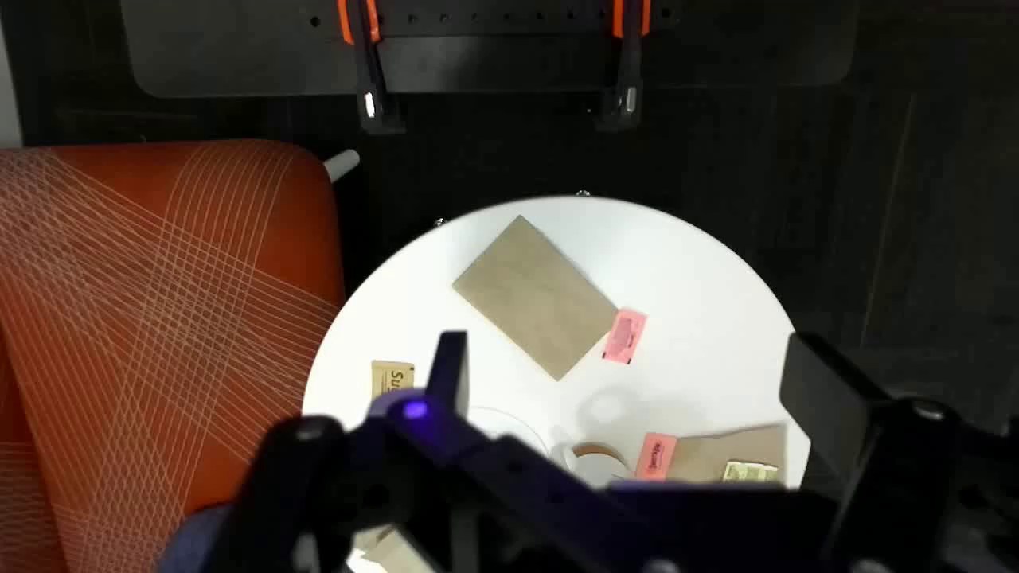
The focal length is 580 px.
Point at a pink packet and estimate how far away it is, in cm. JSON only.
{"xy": [627, 327], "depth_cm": 65.4}
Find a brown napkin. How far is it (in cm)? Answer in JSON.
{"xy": [521, 283], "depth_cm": 63.2}
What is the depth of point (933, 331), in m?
1.497
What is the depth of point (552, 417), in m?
0.680
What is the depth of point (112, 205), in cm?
83.2
